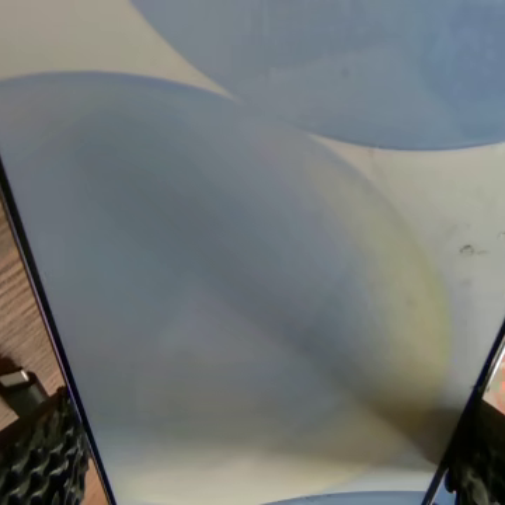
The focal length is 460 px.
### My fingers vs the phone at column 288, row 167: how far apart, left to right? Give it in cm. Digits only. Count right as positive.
0.2

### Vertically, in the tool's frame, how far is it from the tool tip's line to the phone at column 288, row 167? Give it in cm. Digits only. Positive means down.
-5.7

